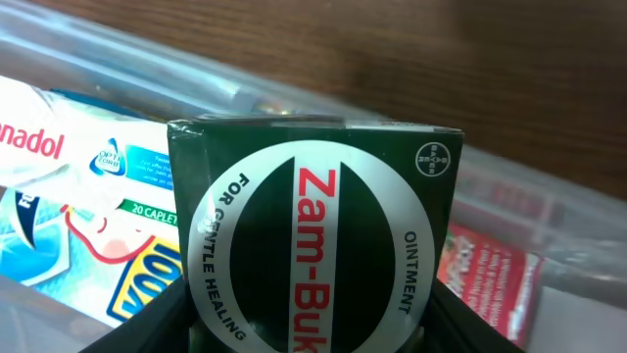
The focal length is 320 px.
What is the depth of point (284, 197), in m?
0.067
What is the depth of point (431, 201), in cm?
6.8
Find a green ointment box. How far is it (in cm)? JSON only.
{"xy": [314, 195], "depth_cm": 6.7}
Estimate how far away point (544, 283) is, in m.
0.182
